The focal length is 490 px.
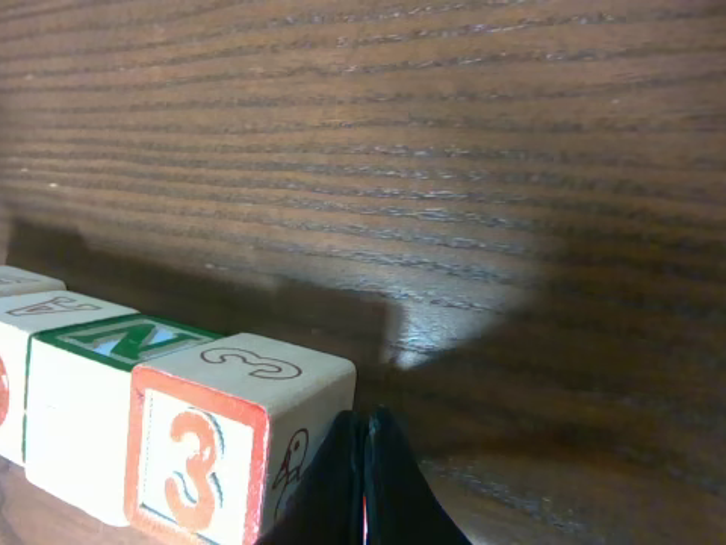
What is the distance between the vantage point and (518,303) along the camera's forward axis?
8.6cm

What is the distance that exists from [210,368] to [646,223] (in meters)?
0.075

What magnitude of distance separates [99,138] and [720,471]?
0.148m

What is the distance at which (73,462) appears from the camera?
0.290 ft

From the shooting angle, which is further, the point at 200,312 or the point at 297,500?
the point at 200,312

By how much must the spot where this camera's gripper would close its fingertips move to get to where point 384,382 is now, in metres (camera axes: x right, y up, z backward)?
(0.006, 0.013, -0.002)

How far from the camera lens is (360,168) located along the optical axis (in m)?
0.096

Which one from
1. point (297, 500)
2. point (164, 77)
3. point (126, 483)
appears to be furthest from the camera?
point (164, 77)

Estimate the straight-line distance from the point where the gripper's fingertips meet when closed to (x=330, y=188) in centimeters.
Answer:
5.2

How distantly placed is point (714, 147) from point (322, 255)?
2.68 inches

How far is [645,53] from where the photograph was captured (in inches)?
2.98

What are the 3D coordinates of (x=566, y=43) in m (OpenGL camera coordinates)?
(0.033, 0.037, -0.080)

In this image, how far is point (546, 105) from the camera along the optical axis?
82 millimetres

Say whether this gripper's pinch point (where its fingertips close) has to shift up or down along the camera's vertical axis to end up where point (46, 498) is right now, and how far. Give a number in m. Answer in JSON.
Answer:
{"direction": "down", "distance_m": 0.034}

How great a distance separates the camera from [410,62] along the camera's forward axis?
9.0 cm

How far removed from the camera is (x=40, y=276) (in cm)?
13.2

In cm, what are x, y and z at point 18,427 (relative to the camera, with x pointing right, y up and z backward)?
(-6.7, -3.0, -9.4)

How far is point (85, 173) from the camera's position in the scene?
0.420 feet

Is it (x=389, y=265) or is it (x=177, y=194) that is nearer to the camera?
(x=389, y=265)

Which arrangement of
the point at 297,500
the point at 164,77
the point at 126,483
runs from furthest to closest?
1. the point at 164,77
2. the point at 126,483
3. the point at 297,500

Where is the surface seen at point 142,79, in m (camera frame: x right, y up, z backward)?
(-0.053, 0.047, -0.118)

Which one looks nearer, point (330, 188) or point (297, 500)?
point (297, 500)

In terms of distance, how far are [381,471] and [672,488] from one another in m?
0.048

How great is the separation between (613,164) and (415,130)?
34 millimetres

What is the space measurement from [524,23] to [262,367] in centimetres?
7.5

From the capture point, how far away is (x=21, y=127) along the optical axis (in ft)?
0.451

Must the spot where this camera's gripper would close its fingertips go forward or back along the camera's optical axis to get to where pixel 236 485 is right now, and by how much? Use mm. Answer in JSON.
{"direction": "back", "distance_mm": 21}
